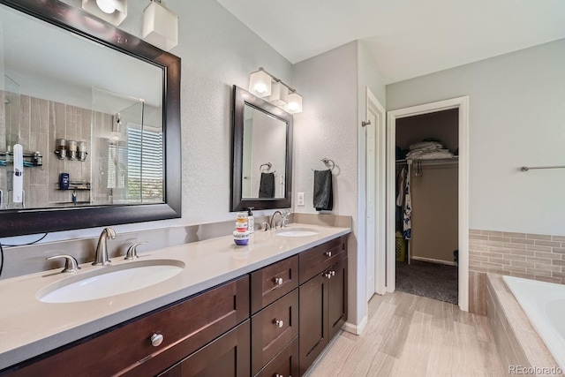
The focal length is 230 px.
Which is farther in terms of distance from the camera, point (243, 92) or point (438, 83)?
point (438, 83)

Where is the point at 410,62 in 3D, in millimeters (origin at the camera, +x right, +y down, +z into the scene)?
(1276, -1263, 2322)

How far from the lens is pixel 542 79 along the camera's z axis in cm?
202

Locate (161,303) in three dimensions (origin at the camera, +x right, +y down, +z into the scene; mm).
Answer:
(-357, 340, 688)

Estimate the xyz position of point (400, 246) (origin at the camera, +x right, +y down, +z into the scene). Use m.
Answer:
(1.89, 0.93, 3.72)

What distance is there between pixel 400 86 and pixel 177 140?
2601 mm

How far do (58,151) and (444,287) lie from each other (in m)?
3.63

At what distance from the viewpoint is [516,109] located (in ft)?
6.92

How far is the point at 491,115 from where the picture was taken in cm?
221

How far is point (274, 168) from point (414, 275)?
259 centimetres

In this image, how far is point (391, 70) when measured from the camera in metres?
2.48

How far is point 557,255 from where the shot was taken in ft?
6.35

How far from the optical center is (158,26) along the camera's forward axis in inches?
43.6

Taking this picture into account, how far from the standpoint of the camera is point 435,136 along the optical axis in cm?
363

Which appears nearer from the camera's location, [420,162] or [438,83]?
[438,83]

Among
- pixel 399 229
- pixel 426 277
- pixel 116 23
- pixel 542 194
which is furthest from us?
pixel 399 229

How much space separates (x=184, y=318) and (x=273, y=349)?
0.58 m

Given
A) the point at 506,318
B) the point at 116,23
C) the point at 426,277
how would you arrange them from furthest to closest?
the point at 426,277 > the point at 506,318 > the point at 116,23

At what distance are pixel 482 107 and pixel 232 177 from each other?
8.12 ft

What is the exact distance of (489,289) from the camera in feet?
6.73

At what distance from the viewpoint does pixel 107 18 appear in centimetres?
102

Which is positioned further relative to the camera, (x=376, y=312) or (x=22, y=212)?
(x=376, y=312)

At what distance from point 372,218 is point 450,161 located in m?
1.98
